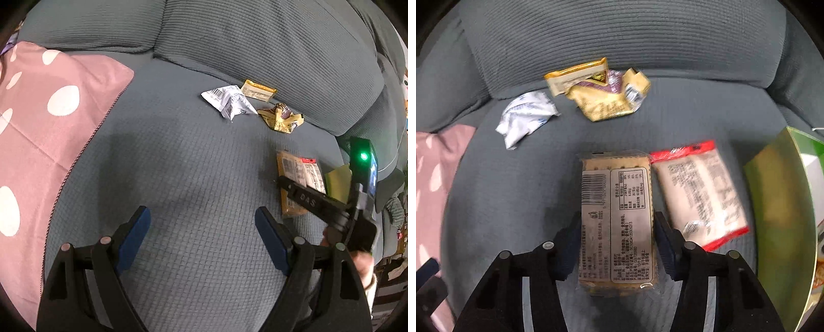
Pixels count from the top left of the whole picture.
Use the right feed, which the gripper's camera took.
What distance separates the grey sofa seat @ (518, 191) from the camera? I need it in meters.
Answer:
Approximately 0.144 meters
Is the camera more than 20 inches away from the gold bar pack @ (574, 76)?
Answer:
No
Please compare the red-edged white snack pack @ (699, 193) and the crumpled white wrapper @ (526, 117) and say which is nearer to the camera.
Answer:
The red-edged white snack pack
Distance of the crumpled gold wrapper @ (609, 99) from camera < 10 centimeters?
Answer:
No
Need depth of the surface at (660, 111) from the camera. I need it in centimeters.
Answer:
Approximately 17.3 centimeters
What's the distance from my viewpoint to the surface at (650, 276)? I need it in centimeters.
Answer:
Approximately 8.7 centimeters
